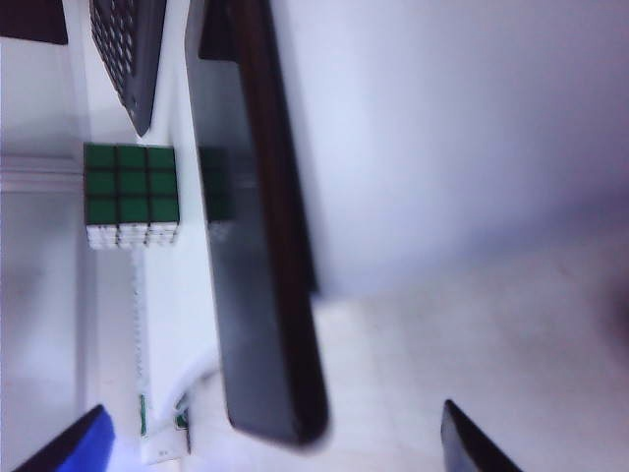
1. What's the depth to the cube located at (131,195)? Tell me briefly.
The depth of the cube located at (131,195) is 29.9 cm.
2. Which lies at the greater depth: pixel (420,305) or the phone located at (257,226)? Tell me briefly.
For pixel (420,305) versus the phone located at (257,226), the deeper object is pixel (420,305).
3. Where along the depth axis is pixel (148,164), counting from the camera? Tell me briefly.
Pixel (148,164) sits 31.1 cm from the camera.
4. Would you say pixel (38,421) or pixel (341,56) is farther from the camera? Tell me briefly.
Checking pixel (38,421) against pixel (341,56), the farther from the camera turns out to be pixel (38,421).
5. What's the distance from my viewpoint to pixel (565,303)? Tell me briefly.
The estimated depth of pixel (565,303) from the camera is 10.9 cm.
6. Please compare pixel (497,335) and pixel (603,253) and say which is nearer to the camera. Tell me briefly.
Looking at pixel (497,335) and pixel (603,253), what sits nearer the lens is pixel (603,253).
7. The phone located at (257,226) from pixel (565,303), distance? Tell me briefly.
As the crow flies, the phone located at (257,226) to pixel (565,303) is 7.7 cm.
